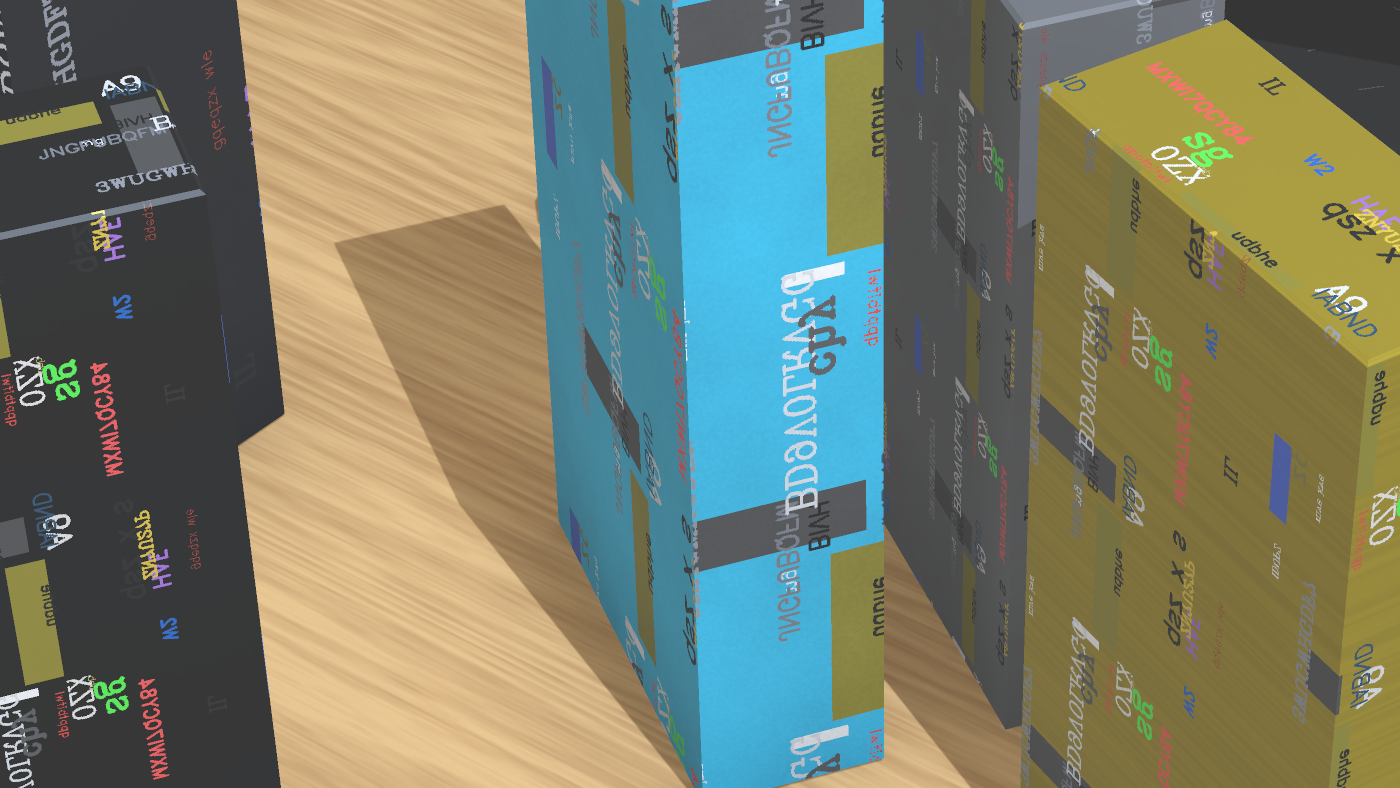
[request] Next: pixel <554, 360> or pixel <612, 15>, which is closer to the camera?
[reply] Pixel <612, 15>
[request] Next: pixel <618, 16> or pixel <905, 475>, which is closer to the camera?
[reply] Pixel <618, 16>
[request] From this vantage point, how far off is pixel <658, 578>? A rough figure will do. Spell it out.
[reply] Seven hundred eighty-seven millimetres
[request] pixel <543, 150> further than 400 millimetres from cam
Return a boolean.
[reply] True
